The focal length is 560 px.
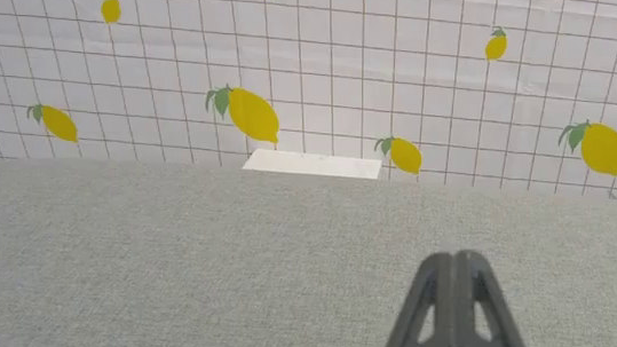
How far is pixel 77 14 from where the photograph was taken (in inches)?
39.44

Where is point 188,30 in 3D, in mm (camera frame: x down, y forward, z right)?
(-222, 970, -181)

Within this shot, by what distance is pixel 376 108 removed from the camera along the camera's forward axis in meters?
0.96

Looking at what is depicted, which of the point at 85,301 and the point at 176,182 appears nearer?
the point at 85,301

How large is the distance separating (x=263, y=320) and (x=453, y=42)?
68.8cm

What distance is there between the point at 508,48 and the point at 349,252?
63.2 centimetres

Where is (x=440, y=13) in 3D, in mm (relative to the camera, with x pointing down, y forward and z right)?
(-245, 866, 200)

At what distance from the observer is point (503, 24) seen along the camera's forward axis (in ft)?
2.78

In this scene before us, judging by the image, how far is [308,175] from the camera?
0.47m

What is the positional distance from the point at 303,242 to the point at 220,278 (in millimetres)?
60

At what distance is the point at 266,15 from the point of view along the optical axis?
930 millimetres

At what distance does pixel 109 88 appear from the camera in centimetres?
105.3

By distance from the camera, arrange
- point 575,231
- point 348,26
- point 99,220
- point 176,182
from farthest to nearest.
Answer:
point 348,26 > point 176,182 > point 99,220 > point 575,231

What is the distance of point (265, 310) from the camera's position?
31.0 cm

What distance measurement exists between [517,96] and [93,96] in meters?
0.71

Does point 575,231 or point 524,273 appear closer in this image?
point 524,273

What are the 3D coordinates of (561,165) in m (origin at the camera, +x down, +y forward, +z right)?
(-0.019, 0.923, 0.435)

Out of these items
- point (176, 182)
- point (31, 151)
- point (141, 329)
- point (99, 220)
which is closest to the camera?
point (141, 329)

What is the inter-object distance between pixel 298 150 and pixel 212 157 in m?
0.15

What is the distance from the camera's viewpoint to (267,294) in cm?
32.3

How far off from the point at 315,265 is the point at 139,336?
0.338 feet

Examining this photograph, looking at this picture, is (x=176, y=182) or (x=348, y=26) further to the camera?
(x=348, y=26)

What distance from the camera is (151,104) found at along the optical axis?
3.443ft
